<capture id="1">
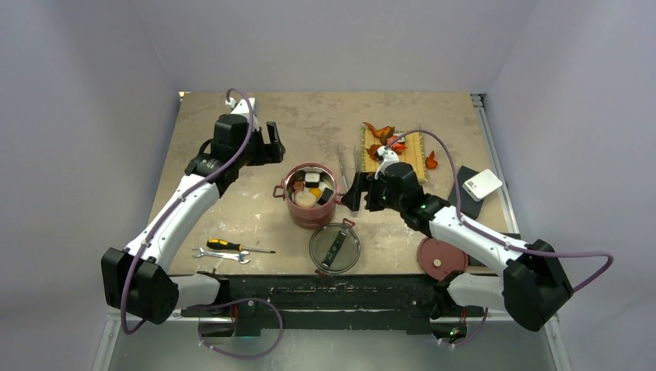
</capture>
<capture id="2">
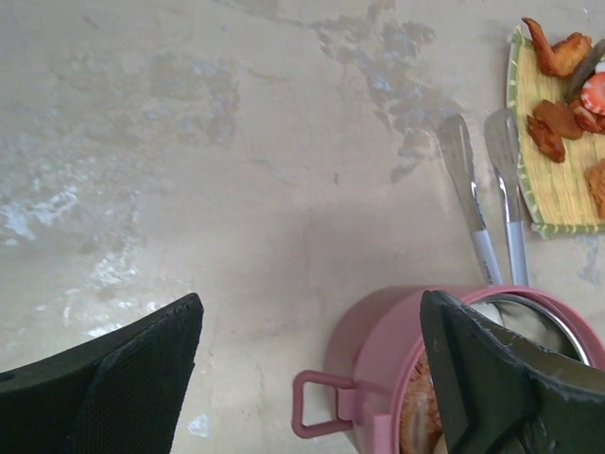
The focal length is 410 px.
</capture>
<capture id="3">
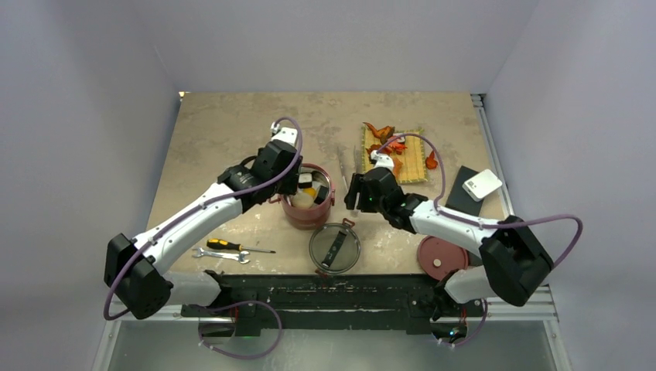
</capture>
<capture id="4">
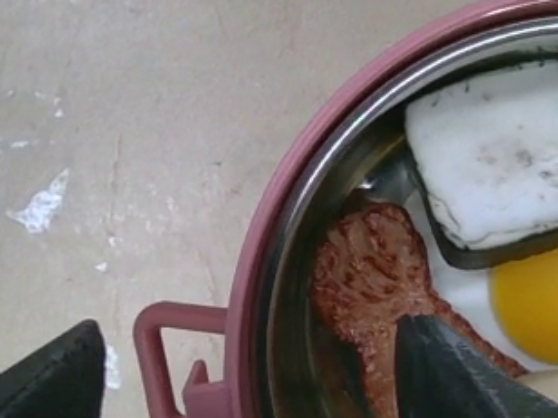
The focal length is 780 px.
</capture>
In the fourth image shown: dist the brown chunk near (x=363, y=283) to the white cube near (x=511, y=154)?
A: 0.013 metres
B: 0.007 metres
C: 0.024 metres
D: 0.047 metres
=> D
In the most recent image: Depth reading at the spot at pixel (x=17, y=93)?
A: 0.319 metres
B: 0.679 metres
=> A
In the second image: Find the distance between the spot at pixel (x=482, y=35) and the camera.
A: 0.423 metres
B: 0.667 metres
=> A
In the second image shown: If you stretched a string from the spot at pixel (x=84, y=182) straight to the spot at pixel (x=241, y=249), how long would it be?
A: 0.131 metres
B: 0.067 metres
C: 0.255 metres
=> A
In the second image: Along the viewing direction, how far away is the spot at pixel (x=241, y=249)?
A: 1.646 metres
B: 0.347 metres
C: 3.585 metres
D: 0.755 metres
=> B
